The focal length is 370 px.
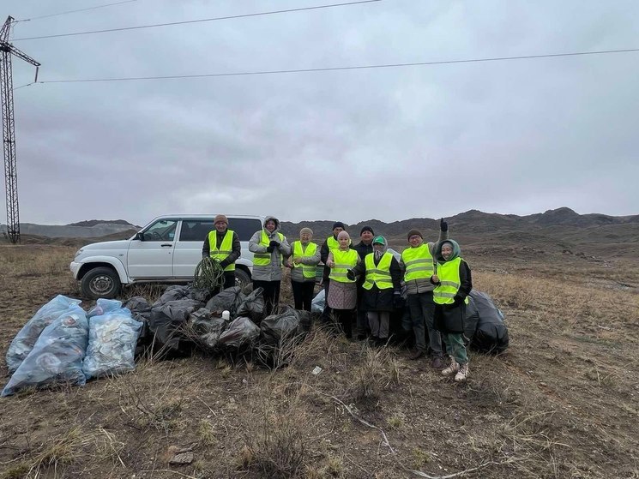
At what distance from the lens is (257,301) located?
4739mm

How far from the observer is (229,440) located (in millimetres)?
2719

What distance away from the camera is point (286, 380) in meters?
3.75

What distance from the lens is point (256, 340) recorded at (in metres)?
4.07

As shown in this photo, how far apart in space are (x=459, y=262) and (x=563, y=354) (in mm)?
2496

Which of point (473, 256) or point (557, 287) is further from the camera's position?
point (473, 256)

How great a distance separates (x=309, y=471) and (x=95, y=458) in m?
1.44

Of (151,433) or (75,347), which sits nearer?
(151,433)

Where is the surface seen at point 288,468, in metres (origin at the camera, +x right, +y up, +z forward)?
(-0.19, -1.45, 2.30)

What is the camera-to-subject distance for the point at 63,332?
3676 millimetres

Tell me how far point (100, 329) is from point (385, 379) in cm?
308

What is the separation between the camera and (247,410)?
10.3 feet

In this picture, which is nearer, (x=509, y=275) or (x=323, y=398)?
(x=323, y=398)

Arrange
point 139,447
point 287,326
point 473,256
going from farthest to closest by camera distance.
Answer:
point 473,256
point 287,326
point 139,447

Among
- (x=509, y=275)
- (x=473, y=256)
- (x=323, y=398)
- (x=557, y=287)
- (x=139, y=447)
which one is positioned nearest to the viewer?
(x=139, y=447)

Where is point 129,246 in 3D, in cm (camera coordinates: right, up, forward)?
(-370, -14, 714)

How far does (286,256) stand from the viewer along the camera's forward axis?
17.7ft

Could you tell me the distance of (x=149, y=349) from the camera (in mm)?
4134

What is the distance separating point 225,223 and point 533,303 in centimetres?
761

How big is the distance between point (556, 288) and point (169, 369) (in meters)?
12.3

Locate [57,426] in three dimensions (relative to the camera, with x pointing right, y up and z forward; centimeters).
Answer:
(-202, -144, 282)

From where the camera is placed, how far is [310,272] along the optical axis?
5289mm

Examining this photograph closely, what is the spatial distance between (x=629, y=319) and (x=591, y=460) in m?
6.94
